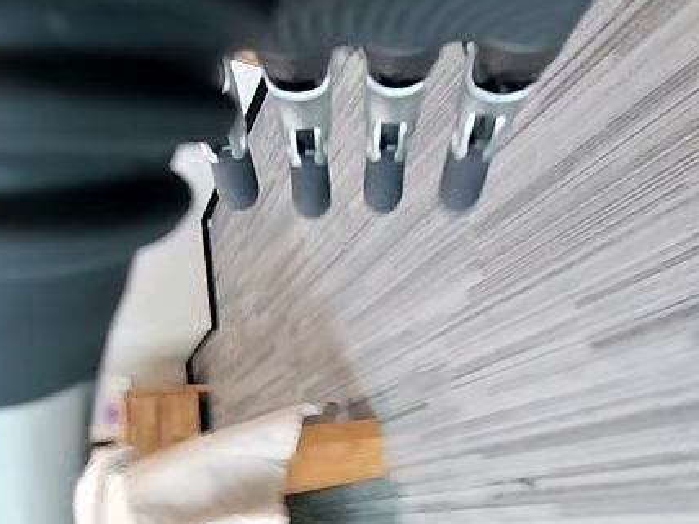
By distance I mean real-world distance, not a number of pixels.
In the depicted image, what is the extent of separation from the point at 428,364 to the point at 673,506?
0.402 meters

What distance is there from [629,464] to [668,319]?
179 mm

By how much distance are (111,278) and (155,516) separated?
0.926 meters

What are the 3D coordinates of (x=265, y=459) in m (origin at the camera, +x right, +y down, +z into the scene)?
(-0.150, 0.352, 0.891)

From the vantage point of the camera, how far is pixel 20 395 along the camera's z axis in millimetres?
81

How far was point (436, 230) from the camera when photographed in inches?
35.42

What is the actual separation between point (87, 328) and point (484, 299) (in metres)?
0.766

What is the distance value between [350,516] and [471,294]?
581mm

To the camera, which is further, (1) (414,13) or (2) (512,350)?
(2) (512,350)

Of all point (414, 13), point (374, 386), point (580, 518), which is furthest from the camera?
point (374, 386)

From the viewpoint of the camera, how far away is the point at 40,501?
3.81 inches

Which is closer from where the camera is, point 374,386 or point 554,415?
point 554,415

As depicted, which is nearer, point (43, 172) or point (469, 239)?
point (43, 172)

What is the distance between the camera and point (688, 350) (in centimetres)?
57.3

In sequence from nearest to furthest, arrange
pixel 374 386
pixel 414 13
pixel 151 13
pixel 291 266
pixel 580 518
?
pixel 151 13, pixel 414 13, pixel 580 518, pixel 374 386, pixel 291 266

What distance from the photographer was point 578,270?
0.680 m

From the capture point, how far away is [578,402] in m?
0.672

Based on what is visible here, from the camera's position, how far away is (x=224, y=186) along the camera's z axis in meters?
0.180

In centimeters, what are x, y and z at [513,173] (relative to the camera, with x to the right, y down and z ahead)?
(23.6, -12.6, 77.0)

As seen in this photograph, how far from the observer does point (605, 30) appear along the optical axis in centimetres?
66.5

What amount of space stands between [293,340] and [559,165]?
0.812 m

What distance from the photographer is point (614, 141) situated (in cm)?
64.9

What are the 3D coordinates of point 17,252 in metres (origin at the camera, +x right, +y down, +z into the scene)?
(-0.042, -0.001, 0.063)
